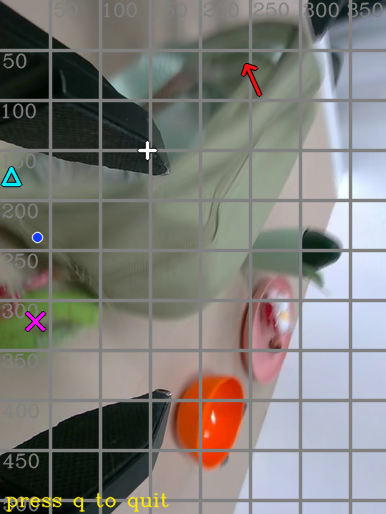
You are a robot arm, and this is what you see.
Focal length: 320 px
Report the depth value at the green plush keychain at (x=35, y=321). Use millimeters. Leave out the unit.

233

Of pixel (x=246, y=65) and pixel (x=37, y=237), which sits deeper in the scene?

pixel (x=246, y=65)

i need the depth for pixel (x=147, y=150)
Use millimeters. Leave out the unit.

82

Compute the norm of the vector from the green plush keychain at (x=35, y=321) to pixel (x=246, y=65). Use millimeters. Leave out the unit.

248

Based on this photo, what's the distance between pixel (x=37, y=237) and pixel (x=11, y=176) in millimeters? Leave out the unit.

42

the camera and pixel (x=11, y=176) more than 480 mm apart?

Nope

